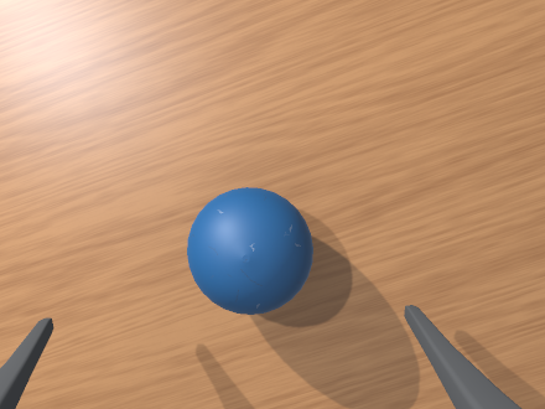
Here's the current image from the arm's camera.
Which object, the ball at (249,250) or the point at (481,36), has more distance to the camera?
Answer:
point at (481,36)
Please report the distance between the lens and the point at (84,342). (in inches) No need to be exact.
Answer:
7
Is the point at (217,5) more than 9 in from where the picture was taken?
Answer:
no
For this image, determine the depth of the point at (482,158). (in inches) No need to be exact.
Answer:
7
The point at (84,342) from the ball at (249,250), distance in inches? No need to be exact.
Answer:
3
